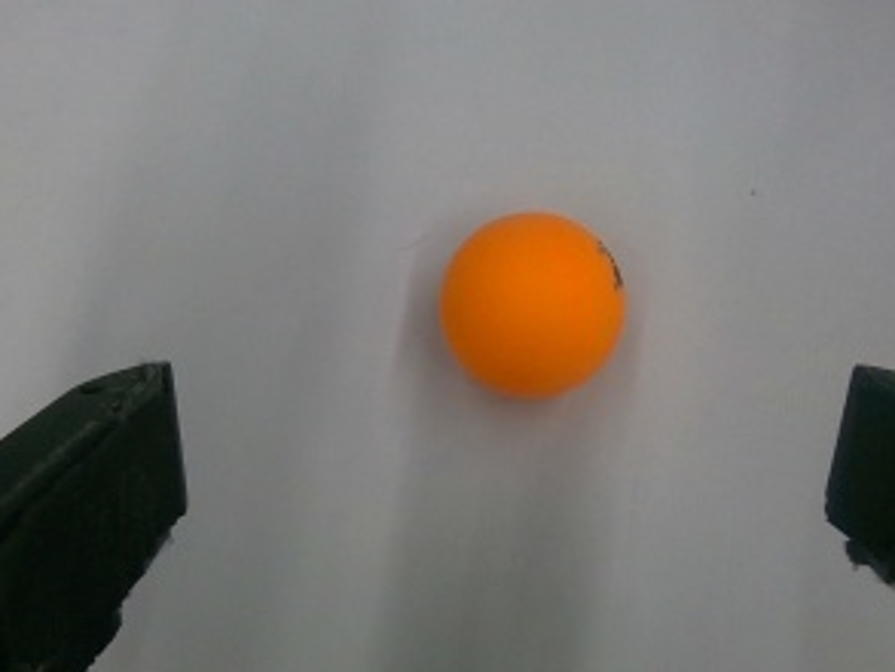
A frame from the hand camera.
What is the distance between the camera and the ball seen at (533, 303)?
About 13.3 centimeters.

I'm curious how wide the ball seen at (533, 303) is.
About 3.9 centimeters.

